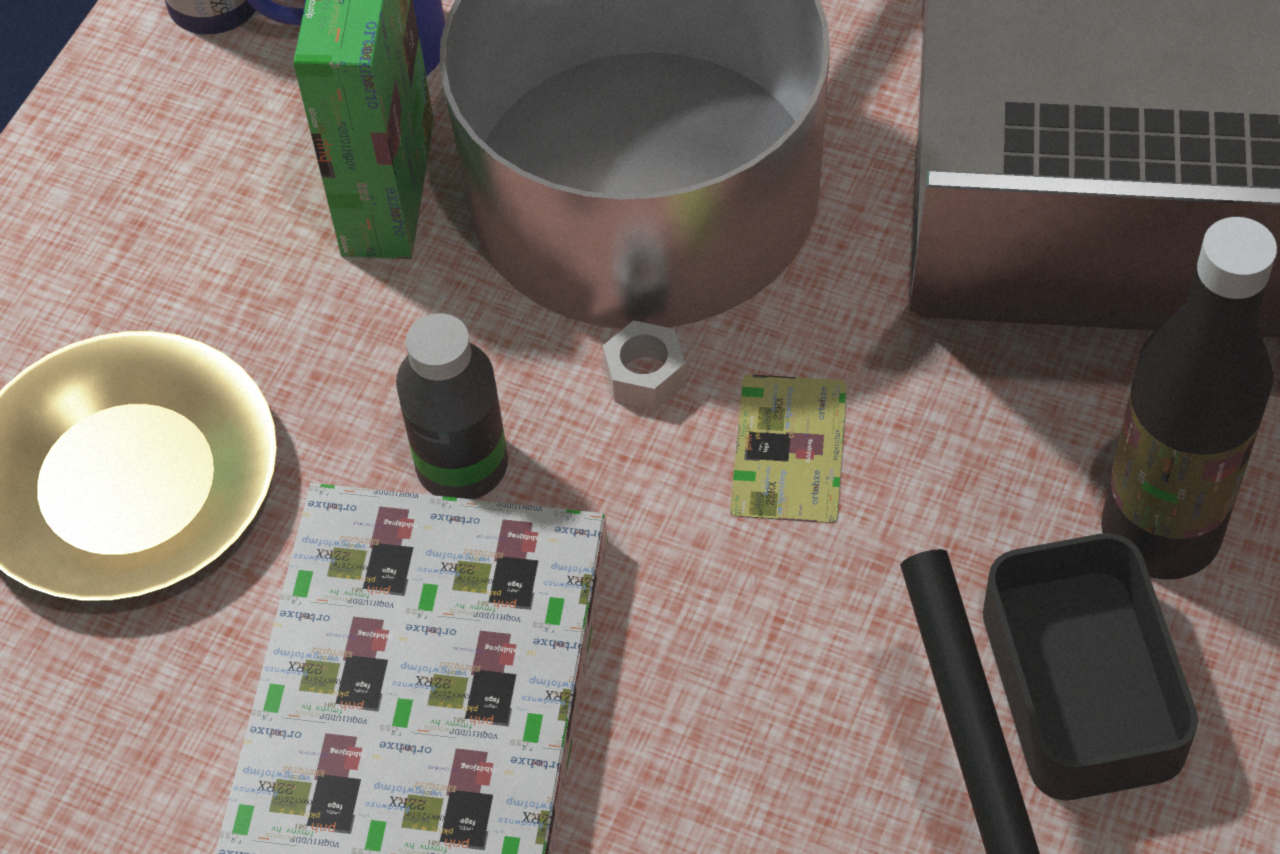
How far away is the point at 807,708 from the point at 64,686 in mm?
362

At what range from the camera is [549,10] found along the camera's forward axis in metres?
1.317

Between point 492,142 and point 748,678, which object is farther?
point 492,142

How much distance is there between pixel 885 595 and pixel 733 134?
0.300 meters

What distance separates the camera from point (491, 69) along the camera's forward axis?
51.54 inches

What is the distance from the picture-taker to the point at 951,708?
1019mm

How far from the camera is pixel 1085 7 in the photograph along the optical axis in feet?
4.458

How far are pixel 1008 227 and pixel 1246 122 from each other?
28.3 cm

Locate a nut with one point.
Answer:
[644, 346]

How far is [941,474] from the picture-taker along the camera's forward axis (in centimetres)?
120.9

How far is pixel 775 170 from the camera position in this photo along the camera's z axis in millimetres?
1195

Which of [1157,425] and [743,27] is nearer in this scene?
[1157,425]

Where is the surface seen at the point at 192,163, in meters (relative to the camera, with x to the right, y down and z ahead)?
(-0.251, -0.148, 1.341)

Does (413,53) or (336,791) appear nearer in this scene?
(336,791)

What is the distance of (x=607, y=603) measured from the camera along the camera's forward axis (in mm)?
1177

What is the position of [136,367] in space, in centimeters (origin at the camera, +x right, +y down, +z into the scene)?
(-26.4, -3.1, 125.1)

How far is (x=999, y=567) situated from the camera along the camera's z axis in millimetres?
1140

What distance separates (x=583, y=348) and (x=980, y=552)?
9.33 inches
